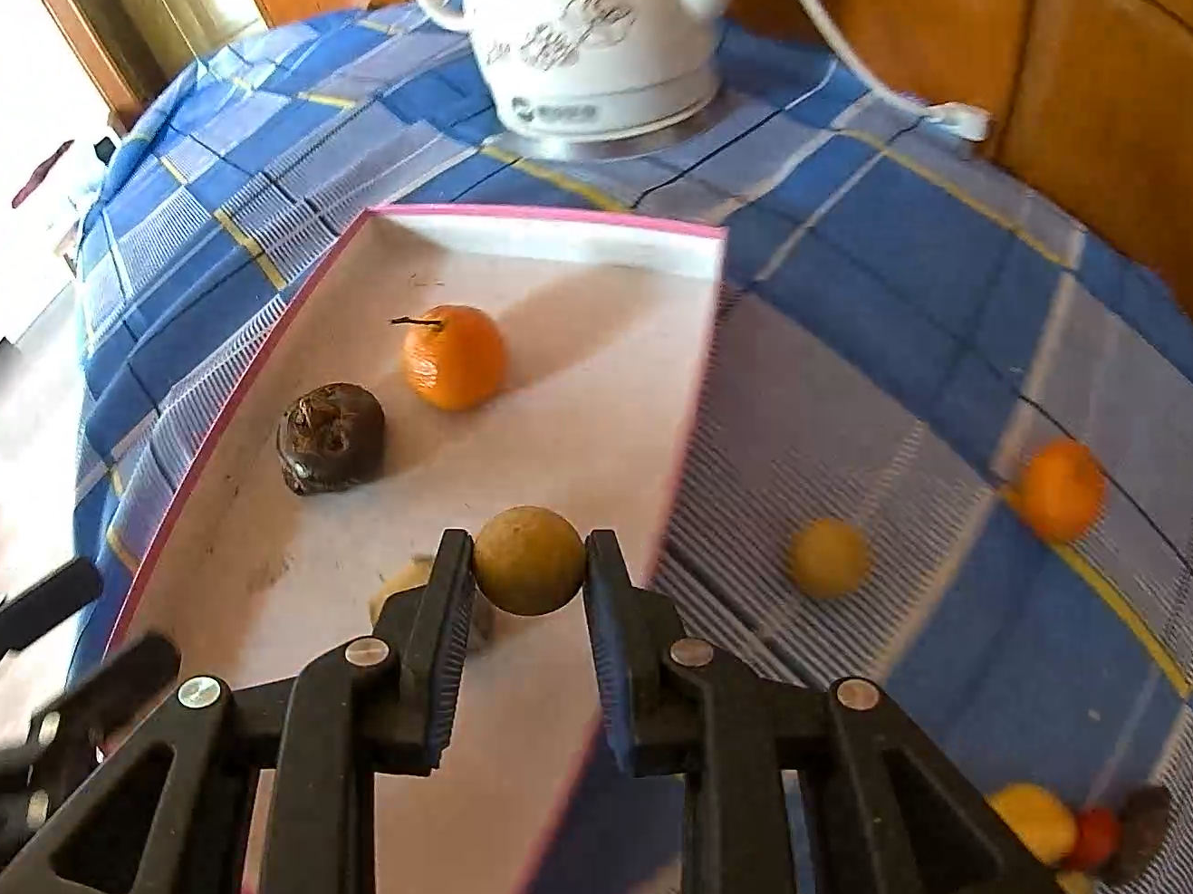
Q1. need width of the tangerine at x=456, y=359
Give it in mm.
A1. My estimate is 40 mm.

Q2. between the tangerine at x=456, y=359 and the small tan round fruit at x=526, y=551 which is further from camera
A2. I'd go with the tangerine.

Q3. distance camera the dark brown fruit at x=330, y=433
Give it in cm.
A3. Close to 20.7 cm.

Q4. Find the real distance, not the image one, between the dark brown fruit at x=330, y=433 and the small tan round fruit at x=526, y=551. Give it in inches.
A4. 4.9 in

